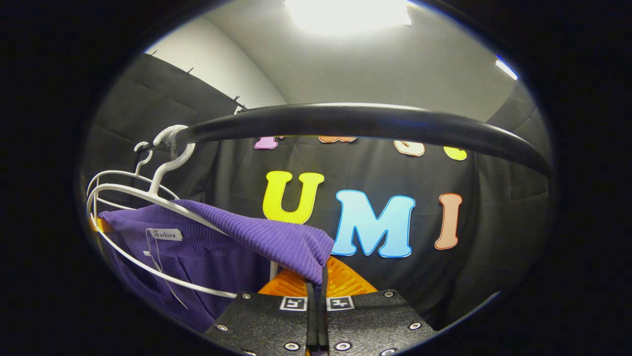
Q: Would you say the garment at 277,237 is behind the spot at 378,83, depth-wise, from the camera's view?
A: Nope
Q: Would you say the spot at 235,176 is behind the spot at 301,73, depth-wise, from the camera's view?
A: Nope
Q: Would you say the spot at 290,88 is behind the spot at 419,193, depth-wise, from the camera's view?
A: Yep
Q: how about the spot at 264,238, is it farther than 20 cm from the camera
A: Nope
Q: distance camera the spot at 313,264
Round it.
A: 10 cm
